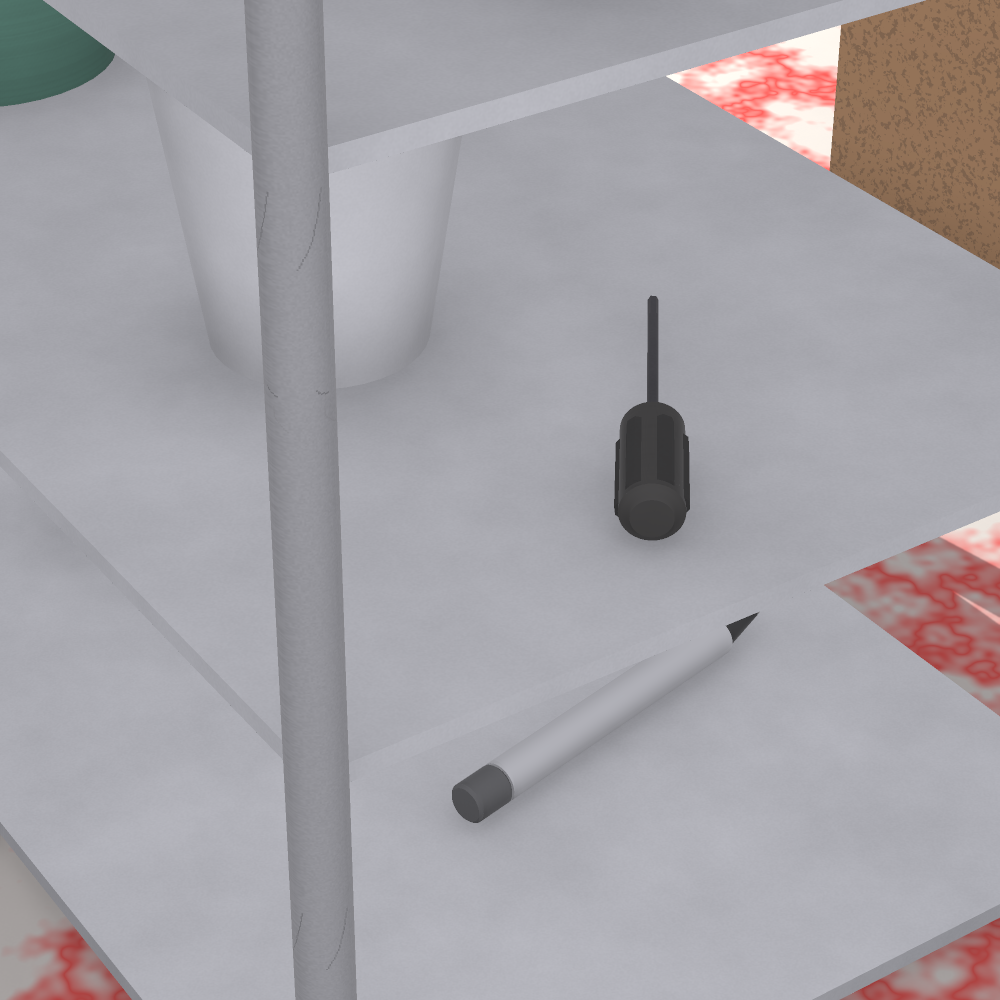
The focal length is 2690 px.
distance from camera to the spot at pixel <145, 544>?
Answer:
68.3cm.
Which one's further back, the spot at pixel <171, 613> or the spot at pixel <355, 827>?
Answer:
The spot at pixel <355, 827>.
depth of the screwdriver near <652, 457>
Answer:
68.4cm.
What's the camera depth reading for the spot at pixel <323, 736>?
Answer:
59.1cm.
